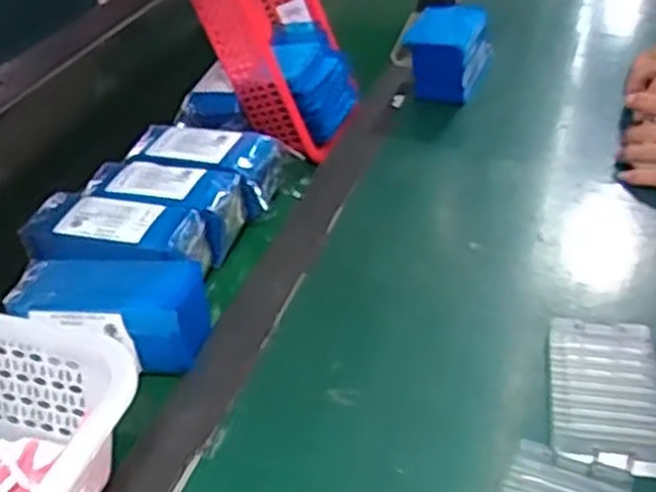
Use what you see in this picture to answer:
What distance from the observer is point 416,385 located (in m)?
0.539

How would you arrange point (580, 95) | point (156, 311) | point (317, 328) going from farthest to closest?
point (580, 95) > point (317, 328) > point (156, 311)

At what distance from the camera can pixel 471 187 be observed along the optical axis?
749 mm

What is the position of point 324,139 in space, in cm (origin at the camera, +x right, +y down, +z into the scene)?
(-0.3, -10.4, 79.6)

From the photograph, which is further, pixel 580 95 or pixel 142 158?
pixel 580 95

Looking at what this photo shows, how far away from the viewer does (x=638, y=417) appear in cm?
49.1

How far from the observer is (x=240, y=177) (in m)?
0.675

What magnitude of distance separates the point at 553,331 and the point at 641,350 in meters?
0.058

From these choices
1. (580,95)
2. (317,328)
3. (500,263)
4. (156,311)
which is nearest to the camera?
(156,311)

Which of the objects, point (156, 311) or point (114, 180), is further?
point (114, 180)

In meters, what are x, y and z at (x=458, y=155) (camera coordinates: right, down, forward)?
(0.128, -0.090, 0.793)

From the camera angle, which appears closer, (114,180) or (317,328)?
(317,328)

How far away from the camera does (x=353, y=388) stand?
0.540 metres

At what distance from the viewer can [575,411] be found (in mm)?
499

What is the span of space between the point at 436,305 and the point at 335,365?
96mm

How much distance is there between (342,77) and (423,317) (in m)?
0.358

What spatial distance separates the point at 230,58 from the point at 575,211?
0.349 meters

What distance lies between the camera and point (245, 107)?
0.792 meters

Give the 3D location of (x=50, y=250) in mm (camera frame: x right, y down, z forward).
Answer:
(-208, 3, 609)

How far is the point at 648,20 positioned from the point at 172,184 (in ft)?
2.324

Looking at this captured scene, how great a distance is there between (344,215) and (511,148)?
202 millimetres

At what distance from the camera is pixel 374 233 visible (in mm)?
696

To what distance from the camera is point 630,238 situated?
666mm
